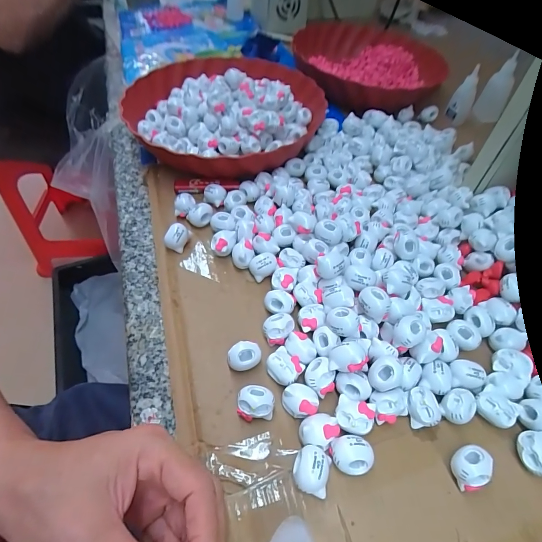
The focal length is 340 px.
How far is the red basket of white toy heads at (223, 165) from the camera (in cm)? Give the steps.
Edge pixels: (120, 114), (325, 114)
Actual size ≈ 25.7 cm
Apparent size = 325 - 120 = 205 px
Depth = focal length × actual size / apparent size = 340 × 25.7 / 205 = 42.6 cm
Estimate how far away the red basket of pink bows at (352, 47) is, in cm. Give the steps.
Edge pixels: (292, 42), (446, 79)
Actual size ≈ 26.1 cm
Apparent size = √((446 - 292)² + (79 - 42)²) = 158 px
Depth = focal length × actual size / apparent size = 340 × 26.1 / 158 = 56.2 cm
